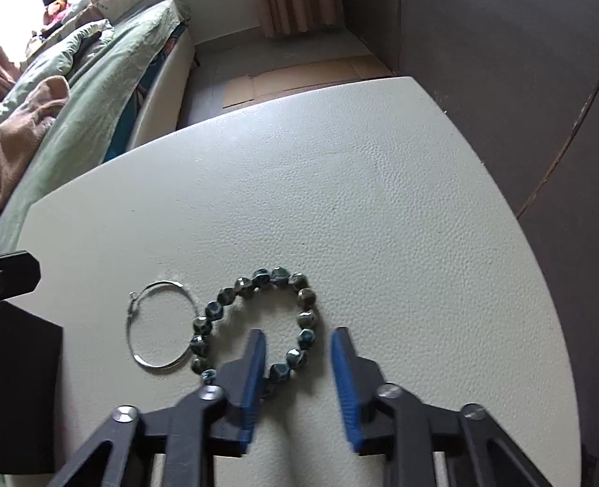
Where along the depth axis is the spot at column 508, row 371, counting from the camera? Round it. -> Somewhere near 10 centimetres.
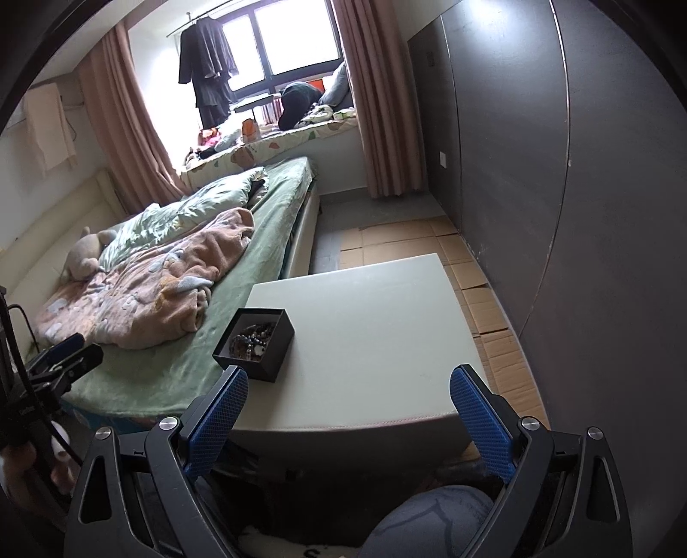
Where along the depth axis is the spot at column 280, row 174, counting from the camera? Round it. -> Somewhere near 140 centimetres.
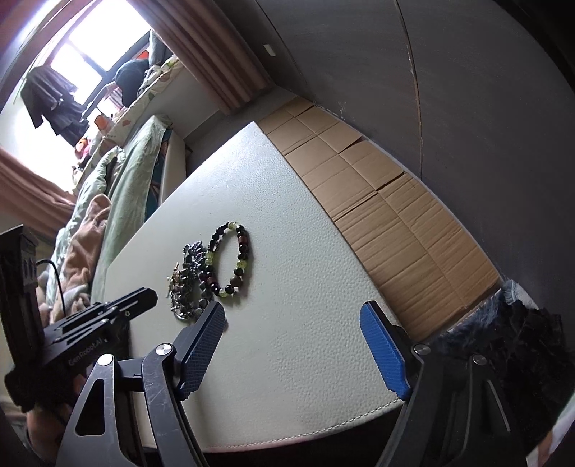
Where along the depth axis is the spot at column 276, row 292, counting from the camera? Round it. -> Somewhere near 16 centimetres.
